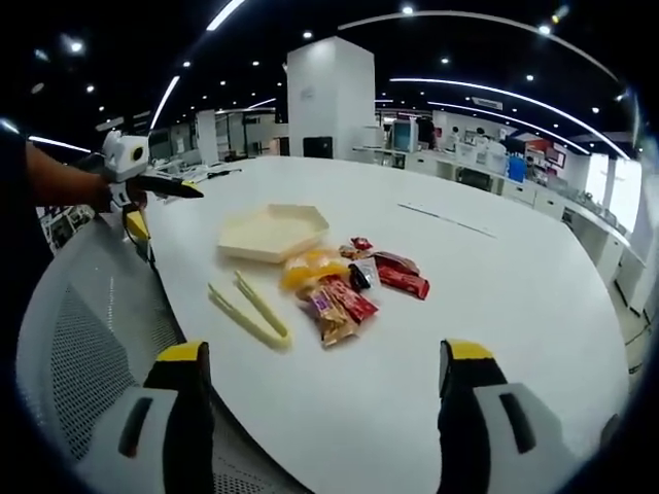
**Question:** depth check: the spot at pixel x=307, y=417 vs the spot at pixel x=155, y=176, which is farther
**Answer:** The spot at pixel x=155, y=176

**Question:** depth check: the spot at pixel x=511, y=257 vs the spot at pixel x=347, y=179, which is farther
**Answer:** The spot at pixel x=347, y=179

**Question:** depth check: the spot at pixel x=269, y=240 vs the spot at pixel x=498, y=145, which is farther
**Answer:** The spot at pixel x=498, y=145

